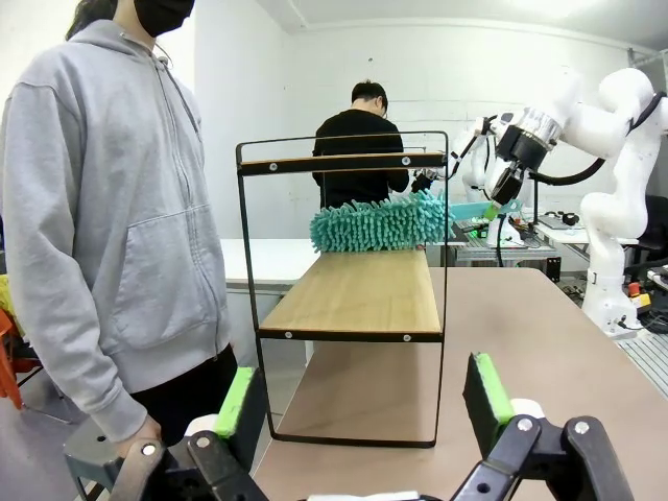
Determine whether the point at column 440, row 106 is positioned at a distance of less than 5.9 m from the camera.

yep

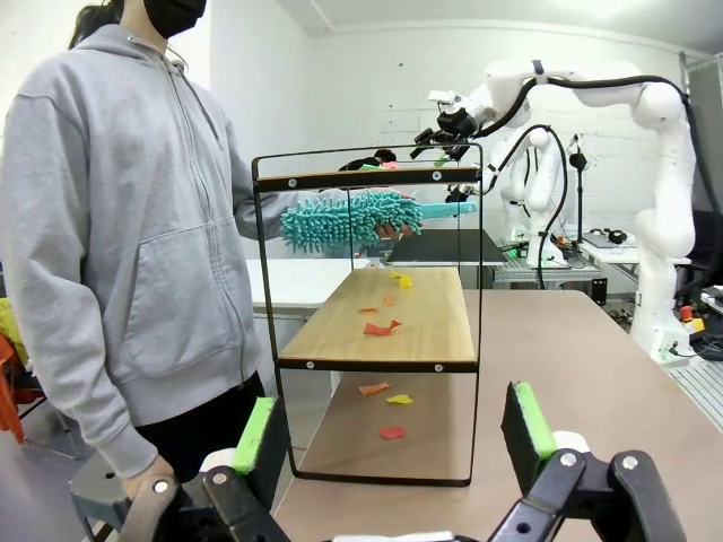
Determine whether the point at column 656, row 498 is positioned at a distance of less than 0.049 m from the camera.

nope

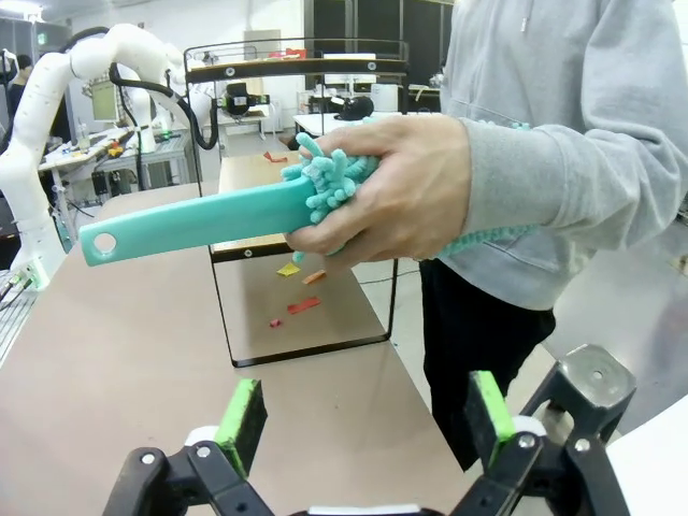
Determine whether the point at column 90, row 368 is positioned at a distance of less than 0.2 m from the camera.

nope

